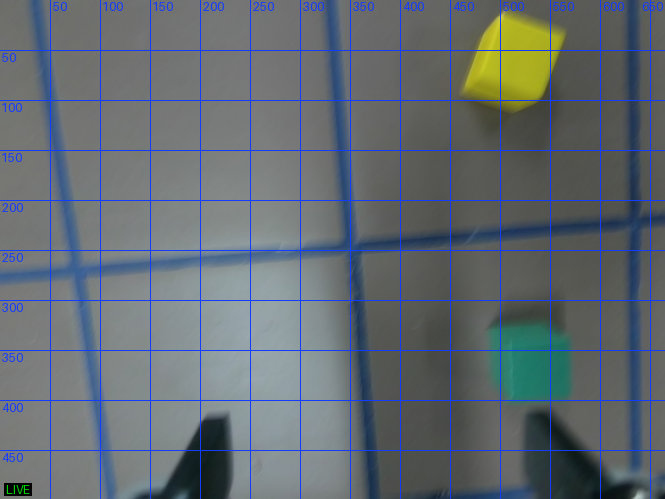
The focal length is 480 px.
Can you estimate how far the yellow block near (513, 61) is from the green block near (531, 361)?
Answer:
Around 223 mm.
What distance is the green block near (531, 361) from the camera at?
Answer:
Around 371 mm.
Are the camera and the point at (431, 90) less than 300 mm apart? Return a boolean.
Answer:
False
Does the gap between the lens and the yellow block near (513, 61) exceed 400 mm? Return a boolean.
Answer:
False
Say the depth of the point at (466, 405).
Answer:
Around 428 mm.
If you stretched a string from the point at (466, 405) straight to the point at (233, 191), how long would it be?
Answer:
Around 277 mm.
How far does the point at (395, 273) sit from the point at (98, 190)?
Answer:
Around 262 mm.
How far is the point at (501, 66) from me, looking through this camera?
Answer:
Around 346 mm.
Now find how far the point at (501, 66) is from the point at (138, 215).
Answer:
Around 311 mm.
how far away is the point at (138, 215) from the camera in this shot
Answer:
Around 410 mm.
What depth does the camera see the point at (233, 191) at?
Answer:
Around 407 mm.
